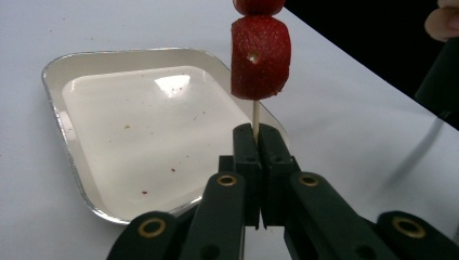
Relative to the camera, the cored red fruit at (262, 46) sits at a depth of eight centimetres.
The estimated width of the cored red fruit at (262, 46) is two centimetres.
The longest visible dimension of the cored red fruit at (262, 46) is three centimetres.
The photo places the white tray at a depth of nineteen centimetres.
